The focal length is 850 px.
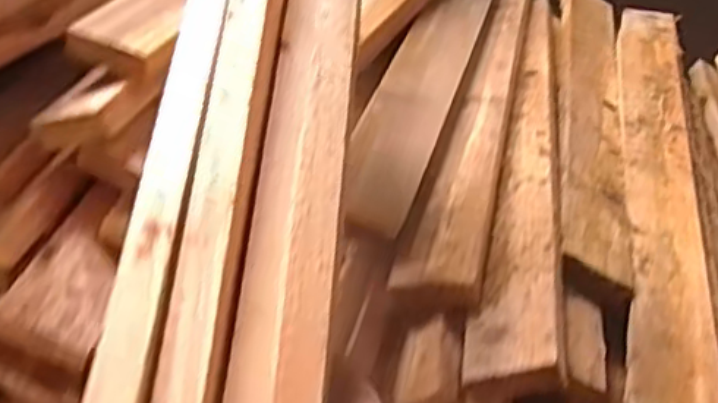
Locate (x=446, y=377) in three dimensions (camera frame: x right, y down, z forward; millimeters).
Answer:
(47, 94, 455)

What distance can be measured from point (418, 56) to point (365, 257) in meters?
0.208

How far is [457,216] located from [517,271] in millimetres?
56

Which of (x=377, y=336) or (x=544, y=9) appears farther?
(x=544, y=9)

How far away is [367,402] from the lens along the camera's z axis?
35.8 cm

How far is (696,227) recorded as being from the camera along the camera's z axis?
0.575m

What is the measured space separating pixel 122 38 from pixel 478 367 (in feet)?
0.947

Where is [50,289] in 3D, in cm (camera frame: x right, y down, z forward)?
(-16.3, 4.7, 48.4)

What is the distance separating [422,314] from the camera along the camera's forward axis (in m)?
0.485

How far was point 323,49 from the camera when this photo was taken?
39.9 cm

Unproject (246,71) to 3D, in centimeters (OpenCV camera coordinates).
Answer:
(-5.0, -6.0, 39.9)

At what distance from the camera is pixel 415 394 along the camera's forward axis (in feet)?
1.478

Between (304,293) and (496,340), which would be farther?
(496,340)

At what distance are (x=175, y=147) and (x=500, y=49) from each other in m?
0.406

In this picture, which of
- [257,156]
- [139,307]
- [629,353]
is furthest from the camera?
[629,353]

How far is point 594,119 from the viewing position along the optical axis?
67.4 centimetres

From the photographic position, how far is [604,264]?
52.5 centimetres

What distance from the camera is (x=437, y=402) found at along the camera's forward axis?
44.8 cm

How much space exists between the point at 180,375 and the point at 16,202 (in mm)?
238

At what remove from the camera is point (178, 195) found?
36.7 centimetres

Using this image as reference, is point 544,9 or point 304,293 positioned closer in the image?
point 304,293

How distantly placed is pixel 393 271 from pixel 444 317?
40 millimetres

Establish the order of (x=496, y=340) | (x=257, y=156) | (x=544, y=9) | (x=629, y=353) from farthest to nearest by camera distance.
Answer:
1. (x=544, y=9)
2. (x=629, y=353)
3. (x=496, y=340)
4. (x=257, y=156)
